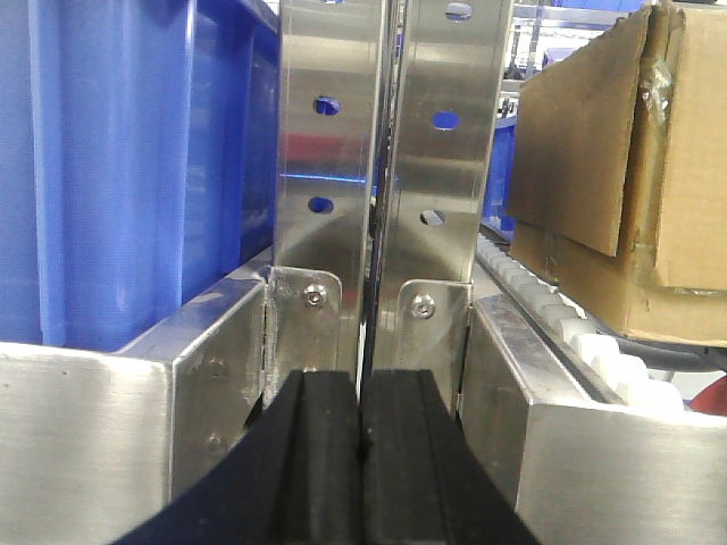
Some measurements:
Less than 32 cm between the lens and point (53, 41)? True or false?
Answer:
True
Pick the farther one: point (93, 65) or point (673, 335).
Answer:
Probably point (673, 335).
Not the pixel distance, the real one: how far is point (53, 41) from point (48, 512) (centimetres)?
Answer:
About 15.1 cm apart.
What's the additional depth of point (484, 81) compared with point (48, 512) (centimetres)?
Answer:
It's 8.7 cm farther away.
Camera-to-point (507, 511) range (centimetres)?
Answer:
About 6.8 cm.
please estimate depth for point (42, 237)
I need it in centimetres.
Answer:
I'd say 20.9 cm.
Point (507, 511) is how far from point (42, 237) (centimetres)?
Answer:
Best guess: 19.7 cm.
Based on this photo, what's the distance between point (673, 335) and point (93, 65) (centimetres)?
Answer:
My estimate is 33.9 cm.
